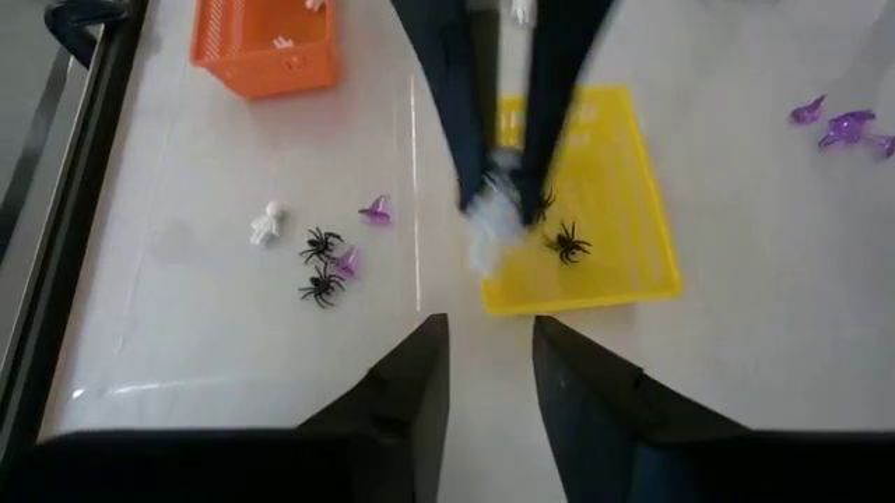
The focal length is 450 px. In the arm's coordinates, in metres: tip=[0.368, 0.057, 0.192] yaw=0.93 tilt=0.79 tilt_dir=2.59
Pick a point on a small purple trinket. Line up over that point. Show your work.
Small purple trinket: at (806, 113)
Where the gripper would land: (498, 415)
Error right in the picture ≈ 0.251 m
Error up in the picture ≈ 0.219 m
Picture right, in the arm's axes = (cos(yaw), sin(yaw)) = (cos(0.93), sin(0.93)) = (0.598, 0.802)
Picture up, in the arm's axes = (-sin(yaw), cos(yaw)) = (-0.802, 0.598)
Move = error right × picture right + error up × picture up = 0.251 × (0.598, 0.802) + 0.219 × (-0.802, 0.598) = (-0.026, 0.332) m
New position = tip + move = (0.368, 0.057) + (-0.026, 0.332) = (0.342, 0.389) m
Length of the move = √((-0.026)² + 0.332²) = 0.333 m
Lined up before the move (within 0.02 m)? 0.333 ≥ 0.02, so no
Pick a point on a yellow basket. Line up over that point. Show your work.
Yellow basket: at (604, 187)
Where the gripper would land: (498, 415)
Error right in the picture ≈ 0.086 m
Error up in the picture ≈ 0.158 m
Picture right, in the arm's axes = (cos(yaw), sin(yaw)) = (cos(0.93), sin(0.93)) = (0.598, 0.802)
Picture up, in the arm's axes = (-sin(yaw), cos(yaw)) = (-0.802, 0.598)
Move = error right × picture right + error up × picture up = 0.086 × (0.598, 0.802) + 0.158 × (-0.802, 0.598) = (-0.075, 0.163) m
New position = tip + move = (0.368, 0.057) + (-0.075, 0.163) = (0.293, 0.220) m
Length of the move = √((-0.075)² + 0.163²) = 0.179 m
Lined up before the move (within 0.02 m)? 0.179 ≥ 0.02, so no
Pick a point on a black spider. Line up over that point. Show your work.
Black spider: at (567, 245)
Where the gripper would land: (498, 415)
Error right in the picture ≈ 0.054 m
Error up in the picture ≈ 0.114 m
Picture right, in the arm's axes = (cos(yaw), sin(yaw)) = (cos(0.93), sin(0.93)) = (0.598, 0.802)
Picture up, in the arm's axes = (-sin(yaw), cos(yaw)) = (-0.802, 0.598)
Move = error right × picture right + error up × picture up = 0.054 × (0.598, 0.802) + 0.114 × (-0.802, 0.598) = (-0.059, 0.111) m
New position = tip + move = (0.368, 0.057) + (-0.059, 0.111) = (0.309, 0.168) m
Length of the move = √((-0.059)² + 0.111²) = 0.126 m
Lined up before the move (within 0.02 m)? 0.126 ≥ 0.02, so no
